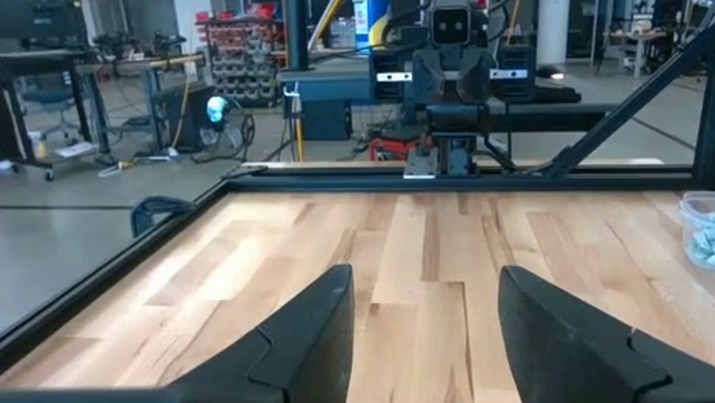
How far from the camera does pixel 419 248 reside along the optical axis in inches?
19.37

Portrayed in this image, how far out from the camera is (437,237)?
20.09 inches

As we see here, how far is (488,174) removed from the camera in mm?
713

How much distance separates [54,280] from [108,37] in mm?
2233

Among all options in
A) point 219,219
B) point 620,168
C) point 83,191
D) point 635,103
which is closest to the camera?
point 219,219

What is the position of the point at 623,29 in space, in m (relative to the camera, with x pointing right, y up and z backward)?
(1.852, 1.194, -3.349)

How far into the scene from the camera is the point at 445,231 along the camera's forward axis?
0.519m

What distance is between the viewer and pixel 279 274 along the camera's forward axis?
448mm

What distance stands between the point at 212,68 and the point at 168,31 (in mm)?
615

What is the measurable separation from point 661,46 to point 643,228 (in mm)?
3460

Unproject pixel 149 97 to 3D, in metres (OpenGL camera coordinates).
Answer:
(-1.364, 0.685, -3.343)

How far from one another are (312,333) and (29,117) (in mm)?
4248

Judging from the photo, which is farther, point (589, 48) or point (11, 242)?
point (589, 48)

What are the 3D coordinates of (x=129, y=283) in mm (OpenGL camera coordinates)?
(-199, -72, -445)

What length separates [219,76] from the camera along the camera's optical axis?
3.579m

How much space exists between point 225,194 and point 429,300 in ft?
1.164

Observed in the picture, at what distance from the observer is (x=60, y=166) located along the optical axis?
127.89 inches

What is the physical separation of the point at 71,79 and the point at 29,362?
11.457ft

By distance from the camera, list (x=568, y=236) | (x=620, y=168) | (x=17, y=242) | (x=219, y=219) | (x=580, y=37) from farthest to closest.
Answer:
(x=580, y=37)
(x=17, y=242)
(x=620, y=168)
(x=219, y=219)
(x=568, y=236)

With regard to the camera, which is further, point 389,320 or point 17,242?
point 17,242

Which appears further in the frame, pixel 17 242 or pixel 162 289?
pixel 17 242

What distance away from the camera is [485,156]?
756 mm

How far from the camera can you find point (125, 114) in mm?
3754
